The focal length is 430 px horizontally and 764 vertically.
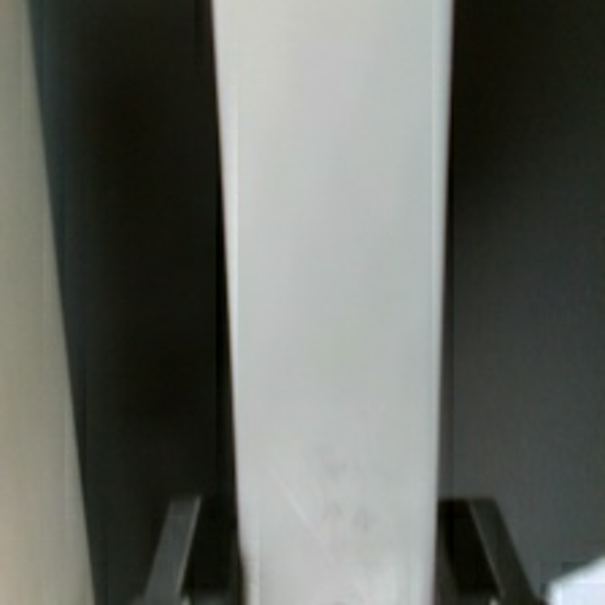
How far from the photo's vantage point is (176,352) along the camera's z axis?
0.410ft

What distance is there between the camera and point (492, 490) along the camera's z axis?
12.8 centimetres

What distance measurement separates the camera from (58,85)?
4.47 inches

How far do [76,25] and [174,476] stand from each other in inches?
2.99

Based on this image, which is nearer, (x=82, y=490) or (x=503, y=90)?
(x=503, y=90)

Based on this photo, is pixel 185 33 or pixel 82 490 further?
pixel 82 490

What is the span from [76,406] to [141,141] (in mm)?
56

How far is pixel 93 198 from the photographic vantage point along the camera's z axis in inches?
4.66

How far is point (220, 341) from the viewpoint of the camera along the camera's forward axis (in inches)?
4.88

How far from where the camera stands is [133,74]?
0.11 metres

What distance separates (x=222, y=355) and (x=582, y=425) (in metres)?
0.10

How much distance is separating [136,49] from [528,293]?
110mm

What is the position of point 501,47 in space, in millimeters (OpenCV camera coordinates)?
(49, -36, 108)

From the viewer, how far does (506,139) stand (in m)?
0.11

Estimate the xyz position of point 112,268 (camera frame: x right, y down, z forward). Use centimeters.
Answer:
(-5.5, -0.5, 12.2)

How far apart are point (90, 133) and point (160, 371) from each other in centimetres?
4.1

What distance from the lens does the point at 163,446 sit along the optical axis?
0.428ft

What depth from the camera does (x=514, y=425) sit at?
0.406 feet

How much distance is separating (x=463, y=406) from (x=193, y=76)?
0.09 meters

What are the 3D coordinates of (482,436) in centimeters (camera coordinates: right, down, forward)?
(5.1, 2.3, 12.5)
